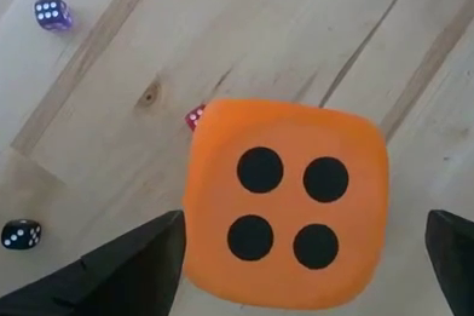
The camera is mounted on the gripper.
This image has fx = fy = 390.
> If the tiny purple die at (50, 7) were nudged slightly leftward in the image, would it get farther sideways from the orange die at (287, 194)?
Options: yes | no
yes
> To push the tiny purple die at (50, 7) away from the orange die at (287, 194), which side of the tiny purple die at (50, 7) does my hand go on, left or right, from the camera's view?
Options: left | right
right
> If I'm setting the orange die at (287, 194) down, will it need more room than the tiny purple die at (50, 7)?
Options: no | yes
yes
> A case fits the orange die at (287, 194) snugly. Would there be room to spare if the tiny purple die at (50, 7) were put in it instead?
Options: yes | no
yes
